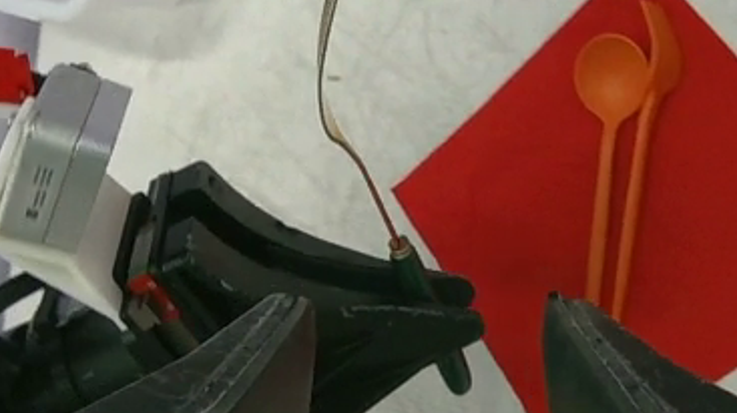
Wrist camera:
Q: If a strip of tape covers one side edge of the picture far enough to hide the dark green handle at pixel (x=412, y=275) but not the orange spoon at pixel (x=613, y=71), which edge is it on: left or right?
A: left
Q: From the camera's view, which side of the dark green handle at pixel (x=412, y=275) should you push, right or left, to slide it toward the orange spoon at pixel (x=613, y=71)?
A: left
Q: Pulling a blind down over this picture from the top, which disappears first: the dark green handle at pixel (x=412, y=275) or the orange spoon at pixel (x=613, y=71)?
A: the orange spoon
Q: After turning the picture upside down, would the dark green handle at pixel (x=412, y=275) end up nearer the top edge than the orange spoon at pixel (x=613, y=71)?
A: yes
